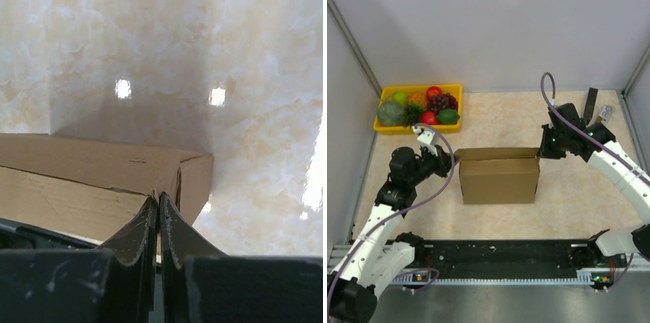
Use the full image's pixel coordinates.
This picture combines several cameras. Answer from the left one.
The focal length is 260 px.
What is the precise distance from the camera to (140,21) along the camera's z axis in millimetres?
329

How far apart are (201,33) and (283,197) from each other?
0.223 m

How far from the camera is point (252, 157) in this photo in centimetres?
32.6

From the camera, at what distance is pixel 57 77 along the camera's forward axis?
1.284 feet

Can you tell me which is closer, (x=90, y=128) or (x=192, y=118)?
(x=192, y=118)

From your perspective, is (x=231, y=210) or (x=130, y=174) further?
(x=231, y=210)

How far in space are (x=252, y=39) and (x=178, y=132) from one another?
138mm

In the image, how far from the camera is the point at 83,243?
46.8 centimetres

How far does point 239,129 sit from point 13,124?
367mm

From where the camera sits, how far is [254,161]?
1.071ft

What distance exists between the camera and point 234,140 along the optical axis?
0.328 m

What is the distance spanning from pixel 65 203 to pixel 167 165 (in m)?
0.077

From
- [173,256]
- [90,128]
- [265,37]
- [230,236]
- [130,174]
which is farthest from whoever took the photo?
[90,128]

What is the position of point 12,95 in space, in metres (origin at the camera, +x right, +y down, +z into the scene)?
(-0.242, -0.108, 0.430)

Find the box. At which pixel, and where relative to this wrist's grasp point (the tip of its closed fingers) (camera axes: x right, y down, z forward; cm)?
(85,175), offset (-5.2, -1.2, 3.6)

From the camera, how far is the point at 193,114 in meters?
0.337

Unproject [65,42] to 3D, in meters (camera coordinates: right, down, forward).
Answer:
(-0.136, -0.168, 0.372)

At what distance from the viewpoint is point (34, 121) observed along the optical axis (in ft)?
1.410
